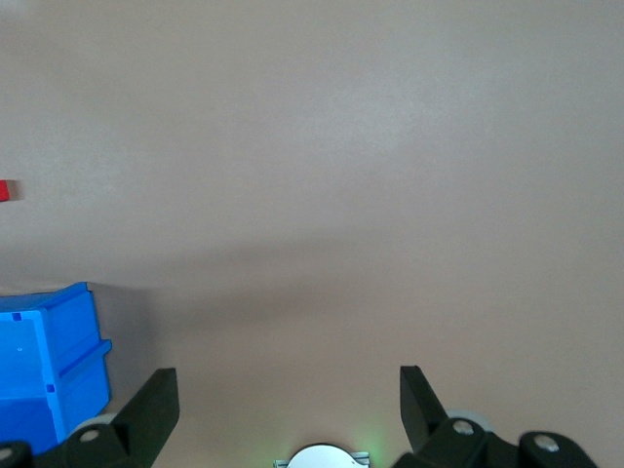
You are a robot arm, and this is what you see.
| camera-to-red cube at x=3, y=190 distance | 66.6 centimetres |
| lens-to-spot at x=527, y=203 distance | 63.8 centimetres |
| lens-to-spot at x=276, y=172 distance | 65.0 centimetres |
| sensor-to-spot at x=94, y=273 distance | 69.7 centimetres |
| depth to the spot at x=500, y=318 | 67.4 centimetres |
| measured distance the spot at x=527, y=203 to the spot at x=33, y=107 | 87.0 centimetres |
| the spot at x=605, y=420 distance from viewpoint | 69.7 centimetres |
